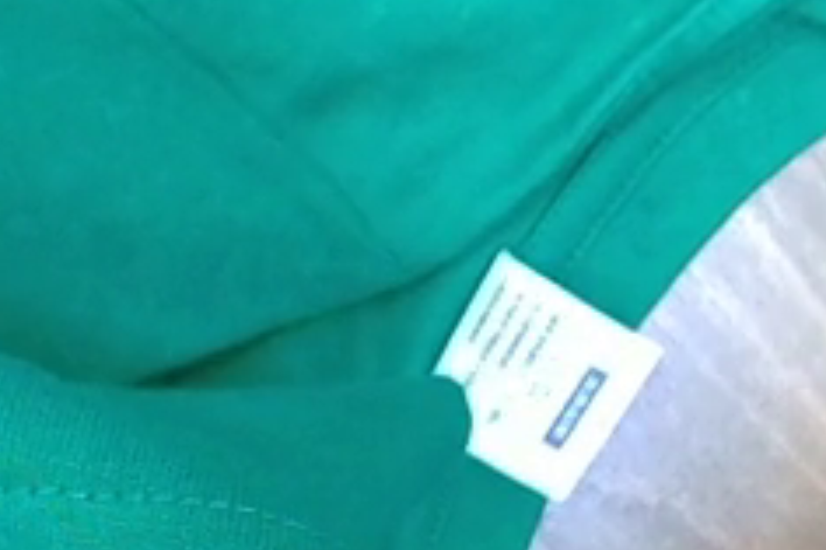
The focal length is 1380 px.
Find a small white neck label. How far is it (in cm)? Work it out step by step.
Position in the image: (547, 366)
Edges: (484, 459), (582, 302)
Span in the image = sqrt((582 - 484)^2 + (459 - 302)^2) = 185 px
Real span ≈ 3.1 cm
Distance from the camera = focal length * real span / span in the image = 1380 * 3.1 / 185 = 23.1 cm
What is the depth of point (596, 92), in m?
0.214
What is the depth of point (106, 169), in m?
0.211
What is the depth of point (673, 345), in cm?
23.8
